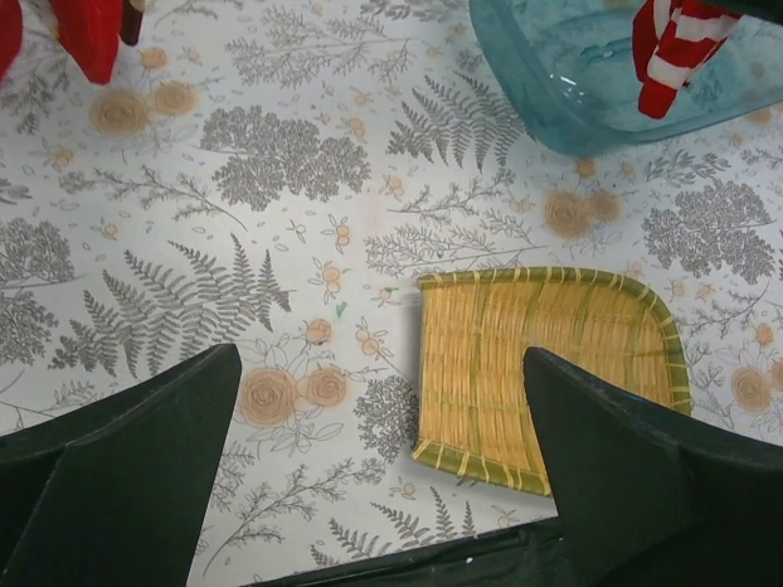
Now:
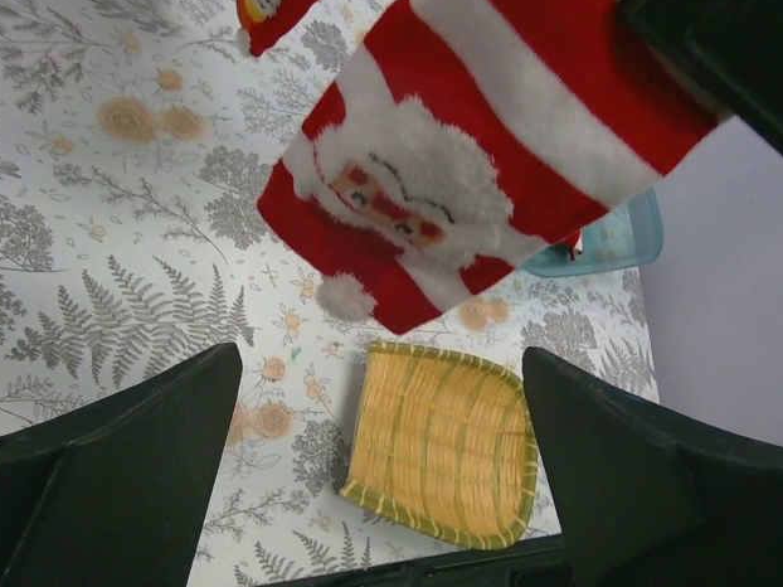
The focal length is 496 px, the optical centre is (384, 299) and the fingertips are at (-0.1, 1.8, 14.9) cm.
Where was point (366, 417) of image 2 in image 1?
[432, 365]
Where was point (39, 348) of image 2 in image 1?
[76, 353]
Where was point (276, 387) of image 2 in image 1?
[324, 350]
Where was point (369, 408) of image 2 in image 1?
[433, 355]
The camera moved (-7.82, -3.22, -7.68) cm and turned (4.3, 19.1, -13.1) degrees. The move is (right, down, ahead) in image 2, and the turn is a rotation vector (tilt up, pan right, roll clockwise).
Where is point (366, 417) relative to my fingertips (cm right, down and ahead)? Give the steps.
Match in image 1: (432, 365)
Lens distortion: small
Corrected for the turn = (432, 365) rotated by (-4.3, -19.1, 13.1) degrees = (243, 396)
Shift in x = 243 − 366 = -123 px
Pixels from centre = 243 − 384 = -141 px
Depth = (focal length × move right − pixels from centre × move ahead) / shift = (496 × (-7.82) − (-141) × (-7.68)) / (-123) = (-3878.72 − 1082.88) / (-123) = -4961.6 / (-123) = 40.3 cm
Right of the camera = (x − centre x) × depth / focal length = (366 − 384) × 40.3 / 496 = -1.5 cm
Down from the camera = (y − centre y) × depth / focal length = (417 − 299) × 40.3 / 496 = 9.6 cm
Offset = (right, down, depth) − fingertips = (-1.5, 9.6, 40.3) − (-0.1, 1.8, 14.9) = (-1.4, 7.8, 25.4) cm
Between the fingers? no
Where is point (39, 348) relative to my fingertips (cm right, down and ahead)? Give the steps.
Match in image 1: (76, 353)
Lens distortion: small
Corrected for the turn = (76, 353) rotated by (-4.3, -19.1, 13.1) degrees = (-242, 296)
Shift in x = -242 − 39 = -281 px
Pixels from centre = -242 − 384 = -626 px
Depth = (focal length × move right − pixels from centre × move ahead) / shift = (496 × (-7.82) − (-626) × (-7.68)) / (-281) = (-3878.72 − 4807.68) / (-281) = -8686.4 / (-281) = 30.9 cm
Right of the camera ≈ -21.8 cm
Down from the camera ≈ 3.1 cm
Offset = (right, down, depth) − fingertips = (-21.8, 3.1, 30.9) − (-0.1, 1.8, 14.9) = (-21.7, 1.3, 16.0) cm
Between the fingers? no
